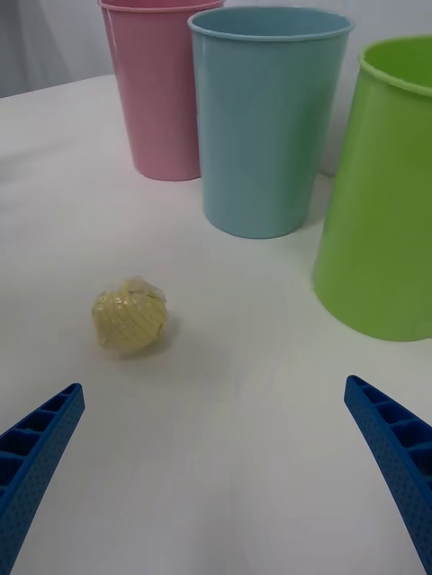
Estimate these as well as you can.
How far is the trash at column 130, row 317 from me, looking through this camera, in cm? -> The depth of the trash at column 130, row 317 is 31.0 cm.
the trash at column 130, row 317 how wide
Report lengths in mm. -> The physical width of the trash at column 130, row 317 comes out to 66 mm.
